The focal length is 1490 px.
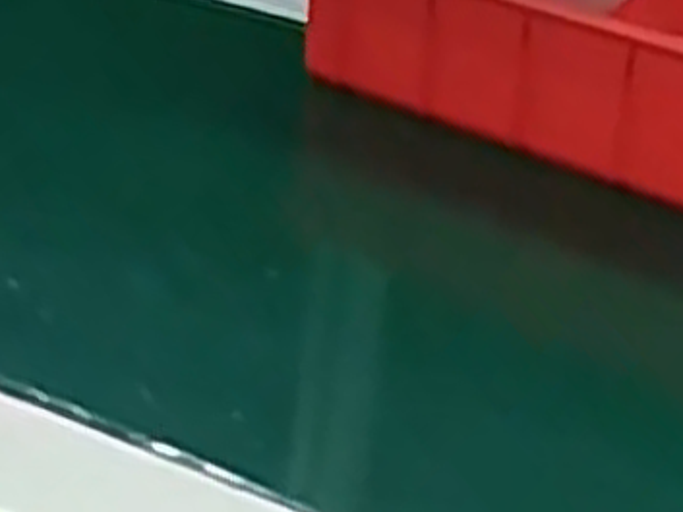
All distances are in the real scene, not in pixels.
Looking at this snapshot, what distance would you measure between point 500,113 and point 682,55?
100 millimetres

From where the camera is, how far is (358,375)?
1005 millimetres

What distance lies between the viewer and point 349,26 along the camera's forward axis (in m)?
0.757

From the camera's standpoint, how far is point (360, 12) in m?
0.746

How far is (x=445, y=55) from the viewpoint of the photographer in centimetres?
72.0

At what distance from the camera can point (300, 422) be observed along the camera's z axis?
103.0cm

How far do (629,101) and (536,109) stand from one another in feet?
0.156

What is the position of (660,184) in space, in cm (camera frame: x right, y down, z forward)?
(14.6, -3.3, 69.3)

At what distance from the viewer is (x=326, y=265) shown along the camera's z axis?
96.5 centimetres

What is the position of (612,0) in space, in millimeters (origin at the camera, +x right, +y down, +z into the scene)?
(144, -136, 796)

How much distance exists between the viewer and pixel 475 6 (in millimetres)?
698

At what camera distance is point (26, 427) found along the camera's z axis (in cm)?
51.6

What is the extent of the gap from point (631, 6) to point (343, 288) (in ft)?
0.899

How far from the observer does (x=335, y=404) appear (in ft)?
3.344

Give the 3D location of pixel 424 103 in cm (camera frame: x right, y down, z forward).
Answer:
(4.1, -7.7, 74.8)

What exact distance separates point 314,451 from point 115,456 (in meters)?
0.545
